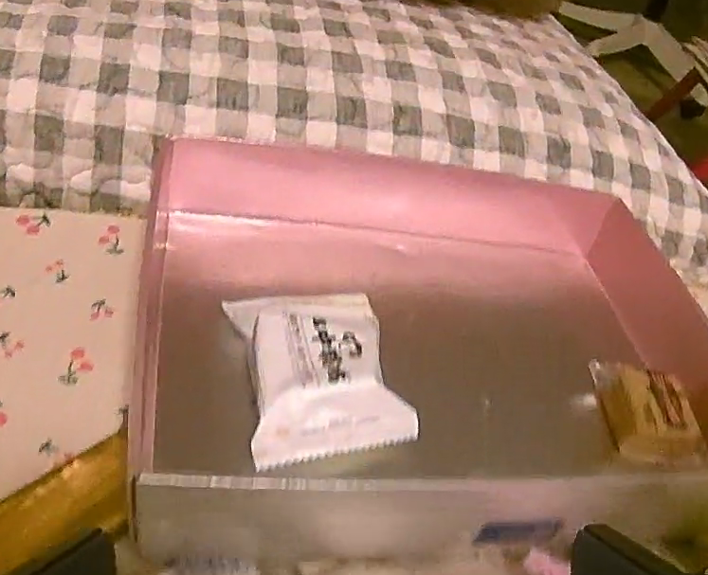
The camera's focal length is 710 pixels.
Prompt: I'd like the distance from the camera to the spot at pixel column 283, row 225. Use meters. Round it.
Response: 0.36 m.

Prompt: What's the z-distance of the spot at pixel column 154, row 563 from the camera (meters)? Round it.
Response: 0.20 m.

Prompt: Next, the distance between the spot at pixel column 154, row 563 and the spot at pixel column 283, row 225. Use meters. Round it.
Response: 0.19 m.

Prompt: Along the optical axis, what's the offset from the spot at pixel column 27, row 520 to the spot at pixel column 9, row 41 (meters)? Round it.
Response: 0.11 m.

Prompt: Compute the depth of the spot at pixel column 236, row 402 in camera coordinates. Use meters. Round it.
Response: 0.27 m.

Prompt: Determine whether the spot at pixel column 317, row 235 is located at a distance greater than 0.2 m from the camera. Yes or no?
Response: Yes.

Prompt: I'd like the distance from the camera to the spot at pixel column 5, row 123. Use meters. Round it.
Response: 0.31 m.

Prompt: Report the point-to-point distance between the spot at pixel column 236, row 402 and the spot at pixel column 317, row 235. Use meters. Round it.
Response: 0.12 m.

